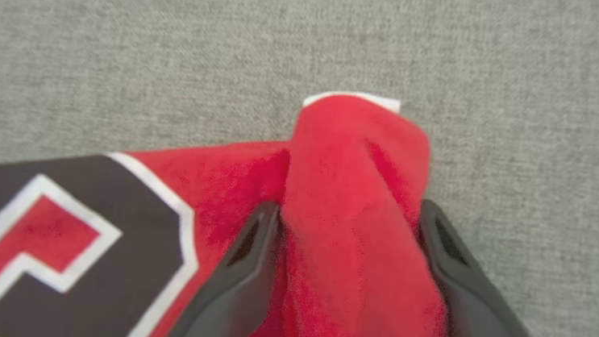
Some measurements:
closer one? the spot at pixel (45,133) / the spot at pixel (467,297)
Format: JSON
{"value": "spot at pixel (467,297)"}
does the spot at pixel (455,74) sit further than 4 cm away from the lens
Format: JSON
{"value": true}
How far does the spot at pixel (88,256) lie from the point of view of this shot, in centimeters? Format: JSON
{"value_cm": 10.6}
